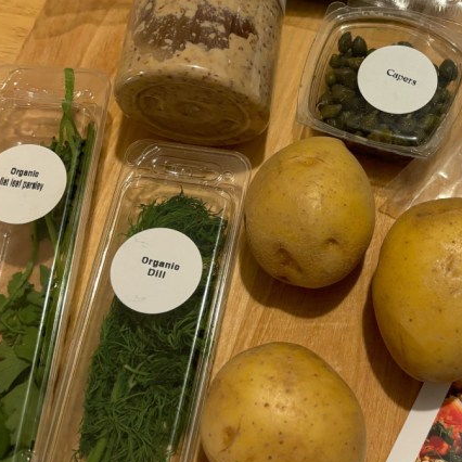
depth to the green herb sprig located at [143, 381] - 14.2 in
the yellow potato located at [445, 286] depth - 13.4 in
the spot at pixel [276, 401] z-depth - 13.0 in
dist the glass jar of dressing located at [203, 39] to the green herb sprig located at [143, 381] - 5.4 in
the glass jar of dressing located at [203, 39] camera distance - 14.2 in
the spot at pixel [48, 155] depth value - 15.1 in
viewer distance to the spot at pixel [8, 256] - 15.1 in
